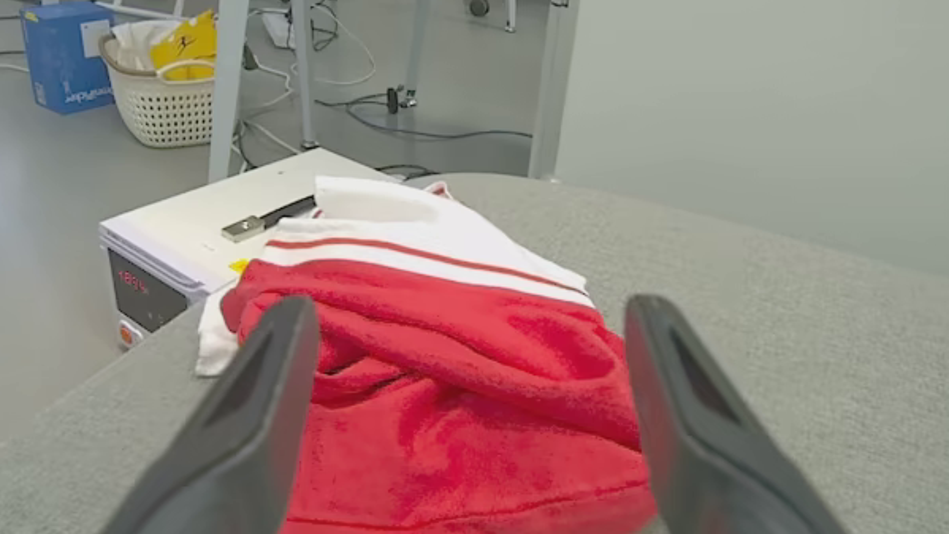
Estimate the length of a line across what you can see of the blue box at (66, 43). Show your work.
Real span ≈ 21.9 cm
Edge pixels: (66, 2), (68, 113)
Span in pixels = √((68 - 66)² + (113 - 2)²) = 111 px
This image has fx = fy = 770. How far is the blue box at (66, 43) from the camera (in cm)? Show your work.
Distance from the camera = focal length · real span / span in pixels = 770 · 21.9 / 111 = 151.9 cm
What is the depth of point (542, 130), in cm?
82.1
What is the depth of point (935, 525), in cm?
27.4
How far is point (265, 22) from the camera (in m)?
2.167
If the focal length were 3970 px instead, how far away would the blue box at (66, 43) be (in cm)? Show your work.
Distance from the camera = focal length · real span / span in pixels = 3970 · 21.9 / 111 = 783.3 cm
